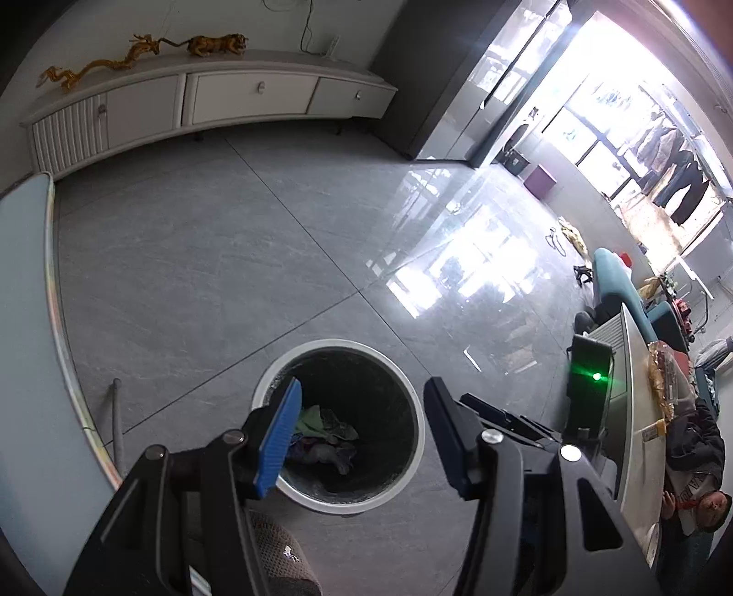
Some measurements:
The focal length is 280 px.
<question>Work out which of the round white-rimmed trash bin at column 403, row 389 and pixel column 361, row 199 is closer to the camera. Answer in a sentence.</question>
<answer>Between the round white-rimmed trash bin at column 403, row 389 and pixel column 361, row 199, the one that comes first in depth is the round white-rimmed trash bin at column 403, row 389.</answer>
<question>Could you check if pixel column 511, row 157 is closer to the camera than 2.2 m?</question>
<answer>No.</answer>
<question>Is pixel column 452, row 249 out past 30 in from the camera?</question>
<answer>Yes.</answer>
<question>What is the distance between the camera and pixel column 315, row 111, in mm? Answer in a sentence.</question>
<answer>Pixel column 315, row 111 is at a depth of 1124 mm.</answer>
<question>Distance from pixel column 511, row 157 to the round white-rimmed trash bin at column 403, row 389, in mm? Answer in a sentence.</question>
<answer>The segment joining the round white-rimmed trash bin at column 403, row 389 and pixel column 511, row 157 has a length of 3513 mm.</answer>
